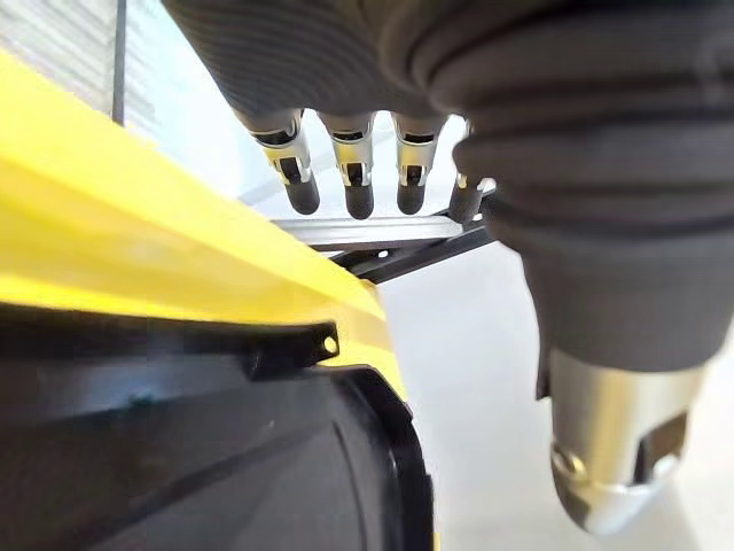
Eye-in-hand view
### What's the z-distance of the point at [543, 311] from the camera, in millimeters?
~70 millimeters.

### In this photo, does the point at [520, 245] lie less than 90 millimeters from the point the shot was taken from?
Yes.

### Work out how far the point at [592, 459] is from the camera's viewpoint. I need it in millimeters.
~85 millimeters.

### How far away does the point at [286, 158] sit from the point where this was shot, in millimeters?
~139 millimeters.

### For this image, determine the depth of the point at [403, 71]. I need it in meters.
~0.062 meters.

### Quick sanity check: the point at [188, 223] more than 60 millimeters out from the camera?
Yes.

